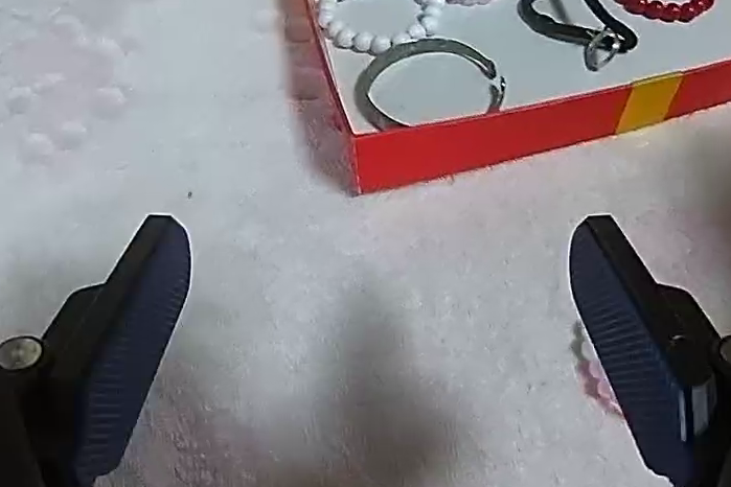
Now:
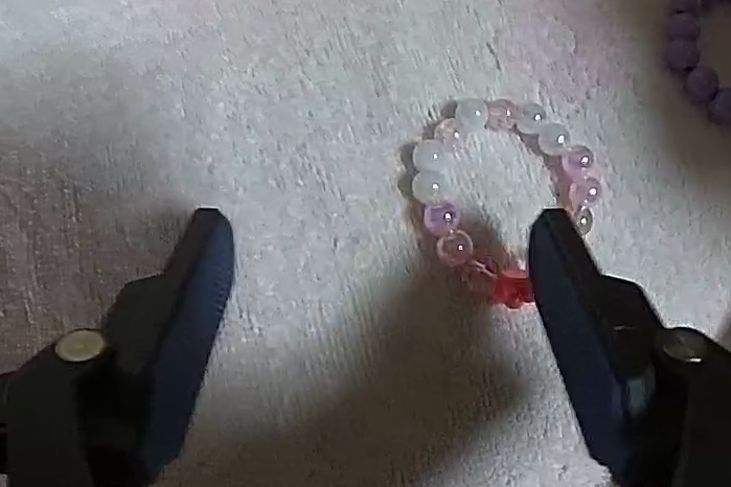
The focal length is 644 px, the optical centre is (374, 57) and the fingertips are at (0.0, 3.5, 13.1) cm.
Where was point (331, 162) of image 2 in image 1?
[525, 335]
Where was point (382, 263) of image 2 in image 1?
[560, 398]
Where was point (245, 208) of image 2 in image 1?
[467, 365]
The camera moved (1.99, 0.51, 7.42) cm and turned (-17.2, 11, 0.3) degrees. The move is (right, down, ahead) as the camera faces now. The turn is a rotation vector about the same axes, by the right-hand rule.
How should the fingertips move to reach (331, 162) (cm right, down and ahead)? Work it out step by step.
Match in image 1: (525, 335)
Lens distortion: too large to triangulate
Depth by eye ≈ 14.6 cm
Right of the camera = (x − centre x) × depth / focal length = (331 − 374) × 14.6 / 644 = -1.0 cm
Down from the camera = (y − centre y) × depth / focal length = (162 − 57) × 14.6 / 644 = 2.4 cm
From the fingertips = (right, down, depth) − fingertips = (-1.0, 2.4, 14.6) − (0.0, 3.5, 13.1) = (-1.0, -1.1, 1.5) cm
Between the fingers? no
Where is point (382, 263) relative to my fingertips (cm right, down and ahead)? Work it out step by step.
Match in image 1: (560, 398)
Lens distortion: too large to triangulate
Depth by eye ≈ 13.4 cm
Right of the camera ≈ 0.2 cm
Down from the camera ≈ 4.5 cm
From the fingertips = (right, down, depth) − fingertips = (0.2, 4.5, 13.4) − (0.0, 3.5, 13.1) = (0.2, 1.0, 0.3) cm
Between the fingers? maybe
